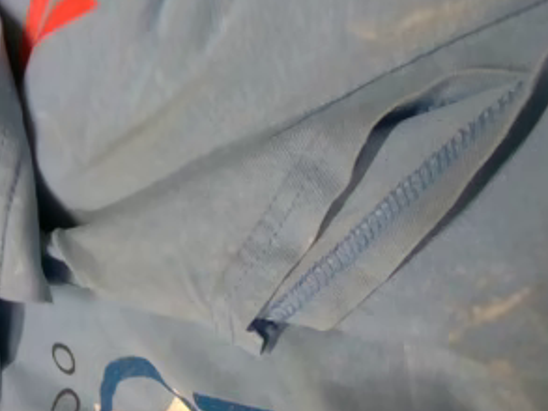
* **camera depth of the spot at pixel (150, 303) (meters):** 0.195
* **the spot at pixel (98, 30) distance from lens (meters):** 0.198
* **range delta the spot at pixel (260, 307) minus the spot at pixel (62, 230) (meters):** -0.045
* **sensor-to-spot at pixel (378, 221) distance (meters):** 0.148
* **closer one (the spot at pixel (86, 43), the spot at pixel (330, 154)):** spot at pixel (330, 154)
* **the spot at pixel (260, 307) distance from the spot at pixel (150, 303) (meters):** 0.044
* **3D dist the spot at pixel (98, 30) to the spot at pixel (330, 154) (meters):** 0.092
